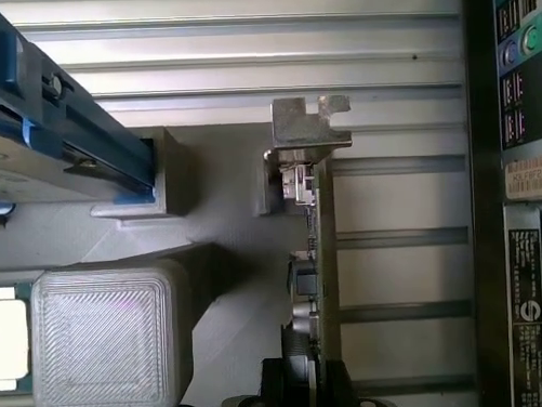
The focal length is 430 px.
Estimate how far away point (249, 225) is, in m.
0.219
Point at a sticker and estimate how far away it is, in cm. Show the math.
Location: (529, 178)
Edge pixels: (530, 159), (534, 196)
Span in pixels = sqrt((534 - 530)^2 + (196 - 159)^2) = 37 px
Actual span: about 1.7 cm
Depth = focal length * actual span / span in pixels = 430 * 1.7 / 37 = 19.8 cm
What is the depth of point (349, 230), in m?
0.227
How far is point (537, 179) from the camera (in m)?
0.185
